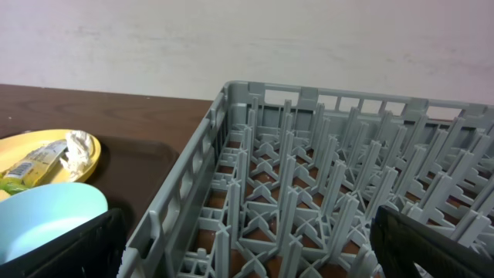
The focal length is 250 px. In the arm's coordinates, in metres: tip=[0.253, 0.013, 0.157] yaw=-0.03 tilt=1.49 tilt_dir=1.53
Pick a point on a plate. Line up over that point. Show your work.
Plate: at (45, 211)
Going straight down, the gripper lands: below the picture
Gap right in the picture ≈ -0.210 m
Gap up in the picture ≈ 0.127 m
Picture right, in the arm's axes = (cos(yaw), sin(yaw)) = (cos(-0.03), sin(-0.03)) = (1.000, -0.030)
Picture up, in the arm's axes = (-sin(yaw), cos(yaw)) = (0.030, 1.000)
Move = gap right · picture right + gap up · picture up = -0.210 · (1.000, -0.030) + 0.127 · (0.030, 1.000) = (-0.206, 0.133) m
Target = tip + move = (0.253, 0.013) + (-0.206, 0.133) = (0.047, 0.146) m
Distance to move = √((-0.206)² + 0.133²) = 0.245 m
Lined up to begin with (within 0.02 m)? 0.245 ≥ 0.02, so no
